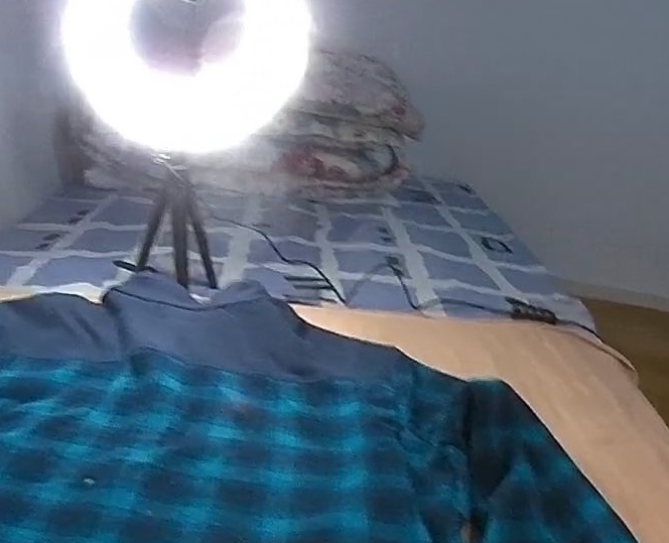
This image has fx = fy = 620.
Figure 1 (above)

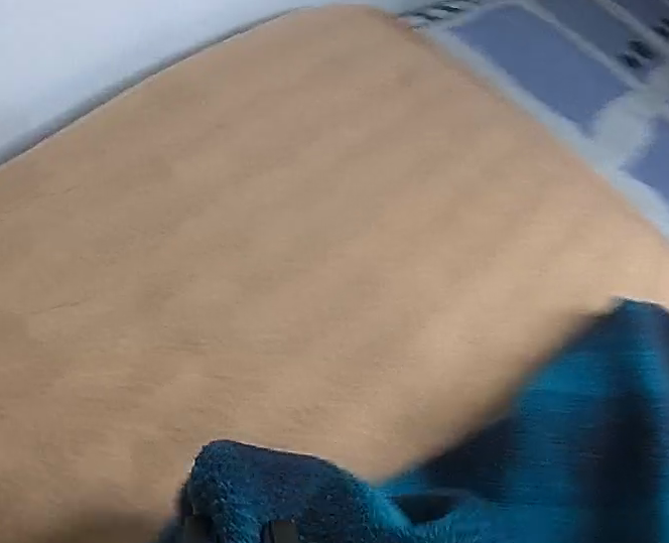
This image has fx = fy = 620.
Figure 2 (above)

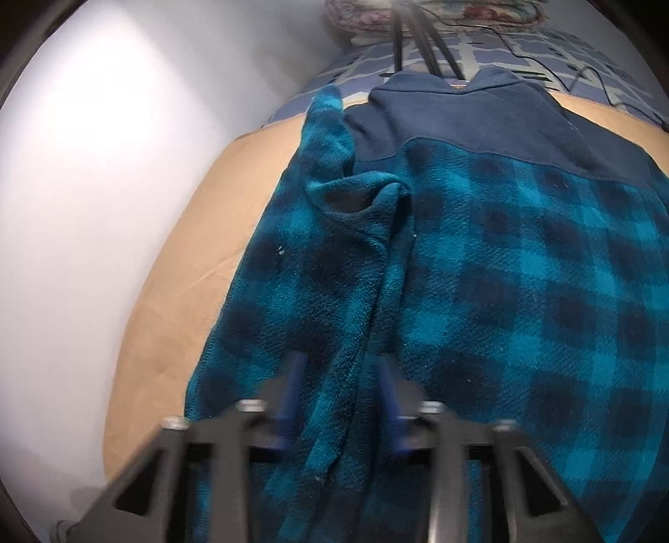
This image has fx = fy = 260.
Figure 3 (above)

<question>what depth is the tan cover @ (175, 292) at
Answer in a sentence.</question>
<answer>The camera's distance to the tan cover @ (175, 292) comes out to 36 centimetres.</answer>
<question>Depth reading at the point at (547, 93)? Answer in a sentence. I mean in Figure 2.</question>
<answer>Looking through the camera, the point at (547, 93) is about 40 centimetres away.</answer>
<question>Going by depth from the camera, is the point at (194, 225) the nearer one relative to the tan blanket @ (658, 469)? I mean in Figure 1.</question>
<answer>nope</answer>
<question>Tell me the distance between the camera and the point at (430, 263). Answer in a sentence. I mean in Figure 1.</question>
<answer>The z-distance from the camera to the point at (430, 263) is 108 centimetres.</answer>
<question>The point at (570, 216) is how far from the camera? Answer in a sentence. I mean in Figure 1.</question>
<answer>The camera's distance to the point at (570, 216) comes out to 208 centimetres.</answer>
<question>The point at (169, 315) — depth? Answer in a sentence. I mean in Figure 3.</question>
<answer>The camera's distance to the point at (169, 315) comes out to 34 centimetres.</answer>
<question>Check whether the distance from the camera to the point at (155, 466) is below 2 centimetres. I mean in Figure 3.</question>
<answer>nope</answer>
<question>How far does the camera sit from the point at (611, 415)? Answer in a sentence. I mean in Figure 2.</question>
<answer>The image puts the point at (611, 415) at a depth of 19 centimetres.</answer>
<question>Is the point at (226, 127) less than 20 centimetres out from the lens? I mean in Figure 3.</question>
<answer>nope</answer>
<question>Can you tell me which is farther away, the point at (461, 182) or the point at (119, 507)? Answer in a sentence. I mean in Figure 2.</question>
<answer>When the point at (461, 182) and the point at (119, 507) are compared by camera distance, the farther is the point at (461, 182).</answer>
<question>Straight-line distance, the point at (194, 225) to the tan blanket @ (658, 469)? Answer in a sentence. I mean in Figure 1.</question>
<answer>As the crow flies, the point at (194, 225) to the tan blanket @ (658, 469) is 70 centimetres.</answer>
